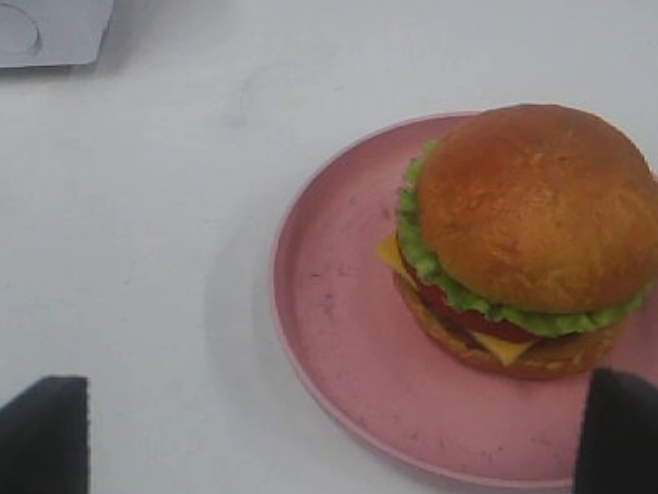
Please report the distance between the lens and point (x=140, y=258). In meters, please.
About 0.442 meters from the camera.
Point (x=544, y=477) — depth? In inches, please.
Around 14.1 inches.
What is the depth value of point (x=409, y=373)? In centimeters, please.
Approximately 39.2 centimeters.
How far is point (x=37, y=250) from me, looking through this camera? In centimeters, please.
Looks like 44.7 centimeters.
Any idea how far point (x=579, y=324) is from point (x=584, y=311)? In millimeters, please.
The distance is about 6 millimeters.
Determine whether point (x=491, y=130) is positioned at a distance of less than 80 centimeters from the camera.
yes
